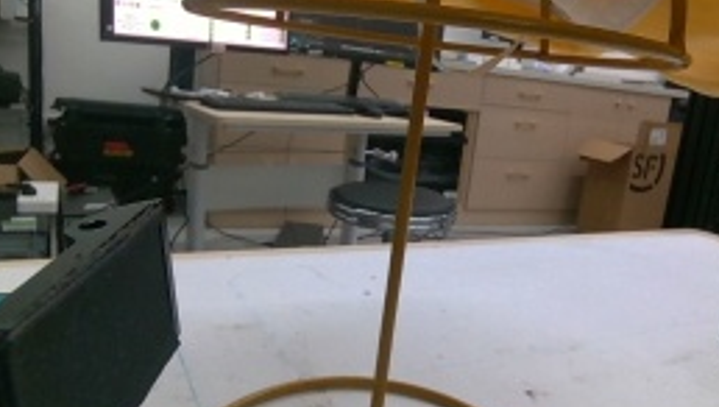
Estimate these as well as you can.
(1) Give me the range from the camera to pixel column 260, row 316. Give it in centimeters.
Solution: about 39.9 cm
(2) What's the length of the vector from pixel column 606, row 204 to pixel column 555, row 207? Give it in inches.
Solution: about 11.7 in
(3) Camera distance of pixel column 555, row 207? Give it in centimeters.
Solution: about 339.8 cm
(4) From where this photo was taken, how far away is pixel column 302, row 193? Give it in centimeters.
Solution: about 237.4 cm
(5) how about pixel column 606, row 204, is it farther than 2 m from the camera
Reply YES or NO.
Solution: YES
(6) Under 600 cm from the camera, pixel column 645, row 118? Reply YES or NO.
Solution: YES
